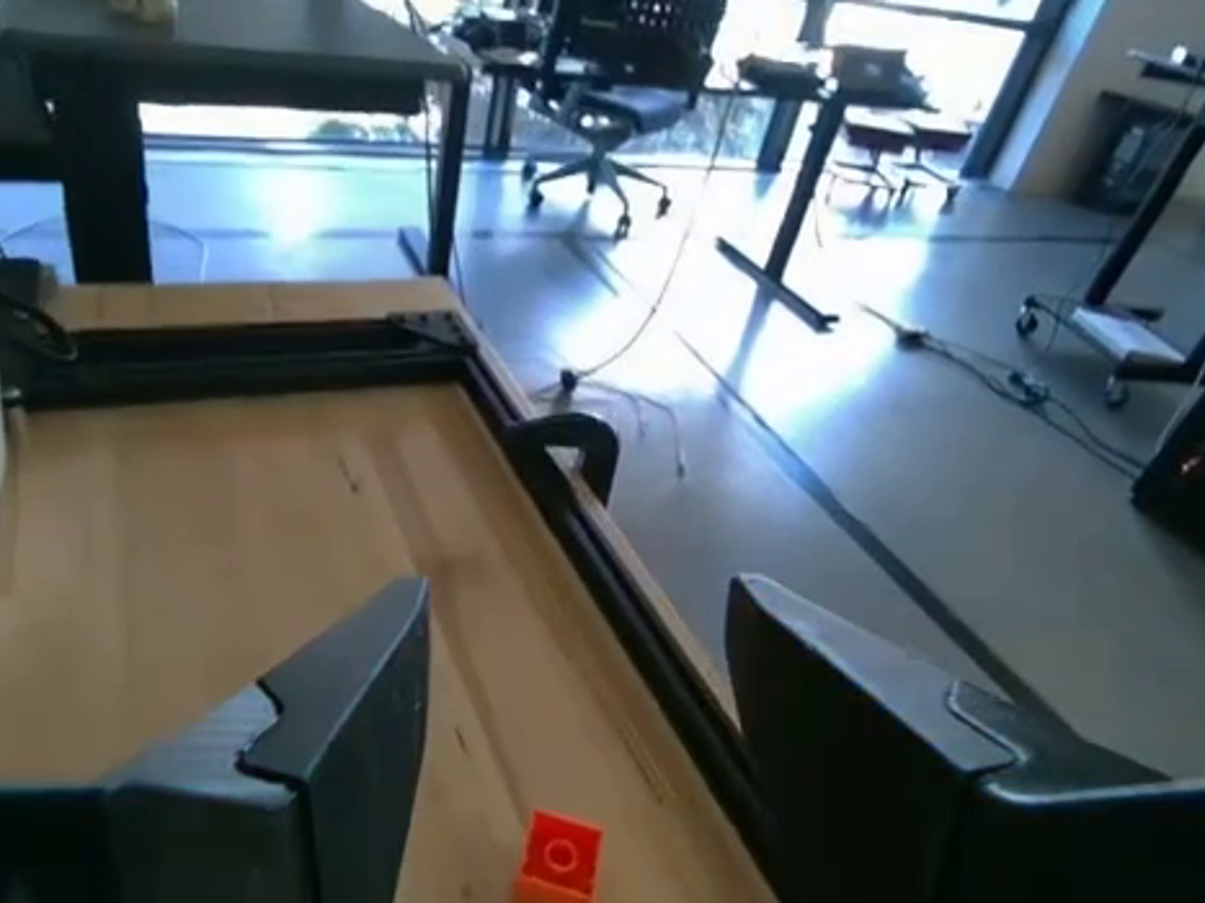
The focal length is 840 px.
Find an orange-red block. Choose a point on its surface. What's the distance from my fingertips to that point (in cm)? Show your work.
Where the fingertips would meet: pixel (592, 611), depth ≈ 10.9 cm
Orange-red block: pixel (563, 839), depth ≈ 35.3 cm
Ahead = object depth - fingertip depth = 35.3 - 10.9 = 24.4 cm
Right of the fingertips ≈ 1.1 cm
Down from the fingertips ≈ 13.8 cm
Total distance = √(ahead² + right² + down²) = √(24.4² + 1.1² + 13.8²) = 28.1 cm
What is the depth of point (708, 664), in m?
0.458
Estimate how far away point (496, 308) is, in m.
2.954
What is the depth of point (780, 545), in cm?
208.0
